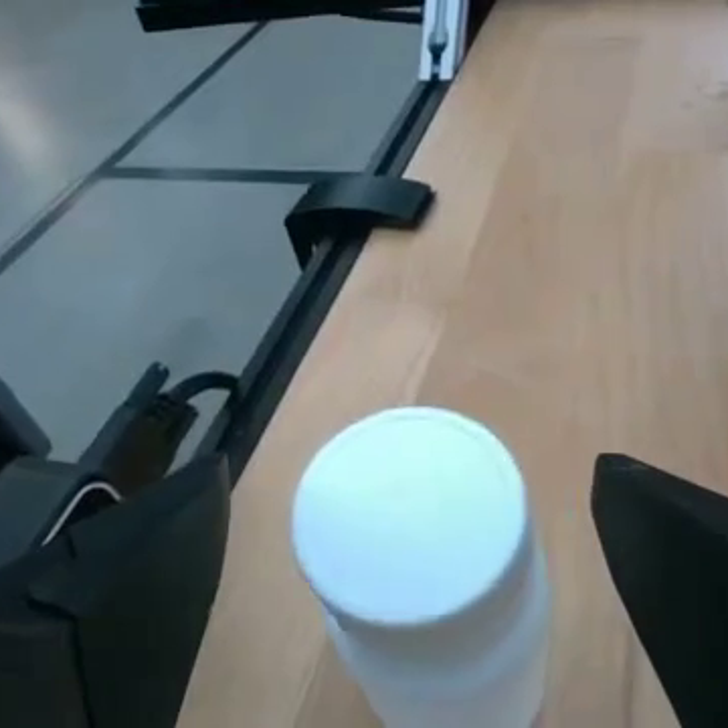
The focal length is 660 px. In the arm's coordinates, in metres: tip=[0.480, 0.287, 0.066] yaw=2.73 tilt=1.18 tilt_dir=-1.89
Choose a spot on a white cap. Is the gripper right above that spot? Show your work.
White cap: pixel (411, 534)
Spot straight below the gripper: (407, 478)
Offset right in the picture ≈ 0.001 m
Offset up in the picture ≈ -0.017 m
Picture right, in the arm's axes = (cos(yaw), sin(yaw)) = (cos(2.73), sin(2.73)) = (-0.916, 0.400)
Picture up, in the arm's axes = (-sin(yaw), cos(yaw)) = (-0.400, -0.916)
Move = offset right × picture right + offset up × picture up = 0.001 × (-0.916, 0.400) + (-0.017) × (-0.400, -0.916) = (0.006, 0.016) m
Goal = tip + move = (0.480, 0.287) + (0.006, 0.016) = (0.486, 0.303) m
Distance to move = √(0.006² + 0.016²) = 0.017 m
Lined up (within 0.02 m)? 0.017 < 0.02, so yes
